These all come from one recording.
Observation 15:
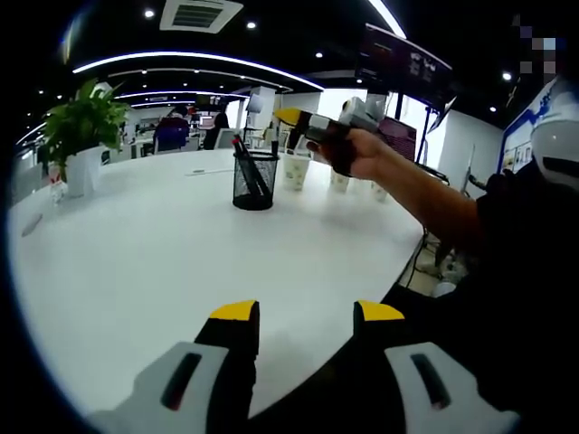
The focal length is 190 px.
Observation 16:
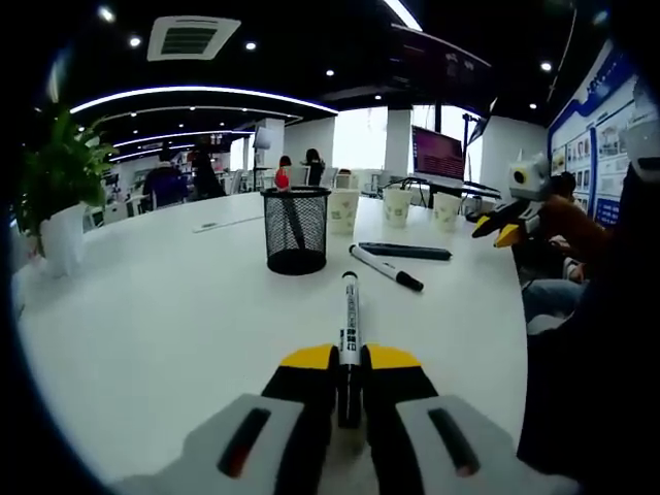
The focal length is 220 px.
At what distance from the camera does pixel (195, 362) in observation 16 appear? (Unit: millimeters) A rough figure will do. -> It's about 118 millimeters away.
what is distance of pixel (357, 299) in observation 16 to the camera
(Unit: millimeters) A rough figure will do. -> I'd estimate 170 millimeters.
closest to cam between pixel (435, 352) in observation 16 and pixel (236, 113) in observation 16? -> Pretty sure it's pixel (435, 352) in observation 16.
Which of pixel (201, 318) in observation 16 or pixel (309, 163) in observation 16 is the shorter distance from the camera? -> Pixel (201, 318) in observation 16 is nearer.
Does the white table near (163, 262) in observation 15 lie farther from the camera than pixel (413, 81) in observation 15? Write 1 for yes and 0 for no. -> 0
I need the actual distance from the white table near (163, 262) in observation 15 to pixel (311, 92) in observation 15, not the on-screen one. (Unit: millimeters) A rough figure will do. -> Roughly 6467 millimeters.
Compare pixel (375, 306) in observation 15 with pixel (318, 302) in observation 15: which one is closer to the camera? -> Pixel (375, 306) in observation 15 is closest.
